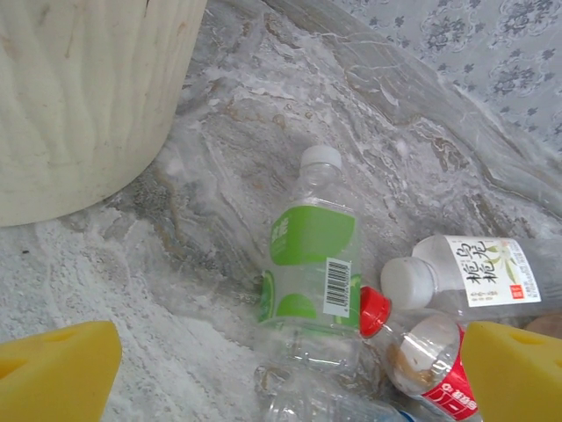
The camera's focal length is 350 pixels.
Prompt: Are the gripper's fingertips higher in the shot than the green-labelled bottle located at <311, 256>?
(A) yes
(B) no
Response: B

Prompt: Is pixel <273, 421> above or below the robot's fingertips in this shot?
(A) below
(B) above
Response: A

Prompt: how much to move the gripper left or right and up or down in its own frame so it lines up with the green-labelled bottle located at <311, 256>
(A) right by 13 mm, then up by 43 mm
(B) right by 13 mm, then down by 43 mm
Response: B

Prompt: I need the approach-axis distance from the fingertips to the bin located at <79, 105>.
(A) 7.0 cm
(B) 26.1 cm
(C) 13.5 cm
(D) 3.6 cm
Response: A

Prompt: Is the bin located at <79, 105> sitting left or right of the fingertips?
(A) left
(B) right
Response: A

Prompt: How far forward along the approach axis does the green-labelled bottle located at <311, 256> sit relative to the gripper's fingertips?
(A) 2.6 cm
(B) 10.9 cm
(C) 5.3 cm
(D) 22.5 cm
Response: B

